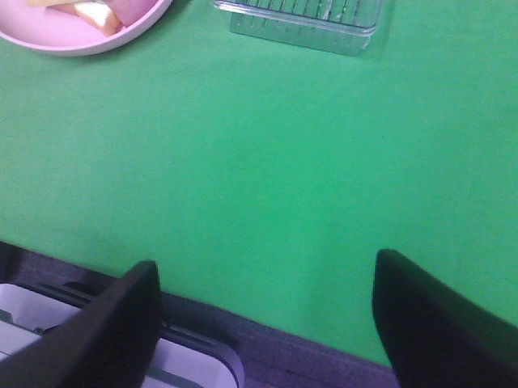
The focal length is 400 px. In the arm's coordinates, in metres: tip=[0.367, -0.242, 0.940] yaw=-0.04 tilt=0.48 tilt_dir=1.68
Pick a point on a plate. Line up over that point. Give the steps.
Plate: pixel (44, 30)
Spot straight below the gripper: (272, 247)
Offset right in the image: about -0.204 m
Offset up in the image: about 0.190 m
Image right, in the arm's axes = (cos(yaw), sin(yaw)) = (cos(-0.04), sin(-0.04)) = (0.999, -0.040)
Image up, in the arm's axes = (-sin(yaw), cos(yaw)) = (0.040, 0.999)
Move = offset right * image right + offset up * image up = -0.204 * (0.999, -0.040) + 0.190 * (0.040, 0.999) = (-0.196, 0.198) m
Target = tip + move = (0.367, -0.242) + (-0.196, 0.198) = (0.171, -0.044) m
Length of the move = sqrt((-0.196)^2 + 0.198^2) = 0.279 m
Lined up to begin with (within 0.02 m)? 0.279 >= 0.02, so no
